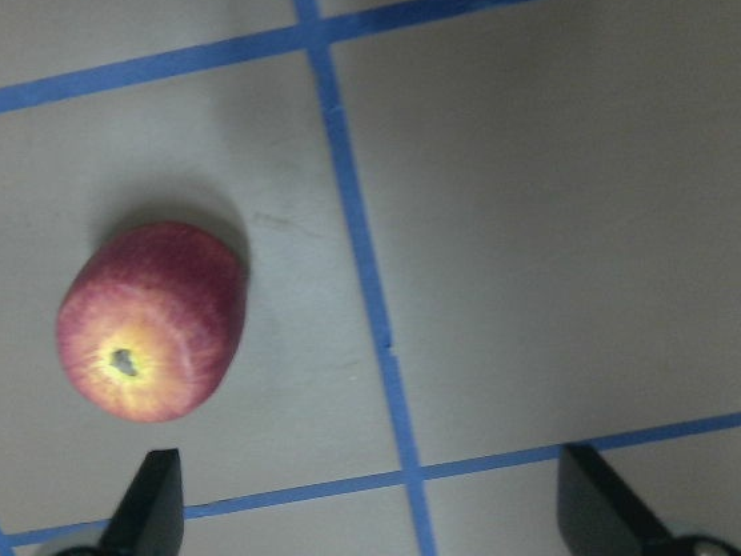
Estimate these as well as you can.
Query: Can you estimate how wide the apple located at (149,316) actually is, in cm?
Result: 6.8 cm.
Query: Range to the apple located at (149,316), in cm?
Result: 23.1 cm.
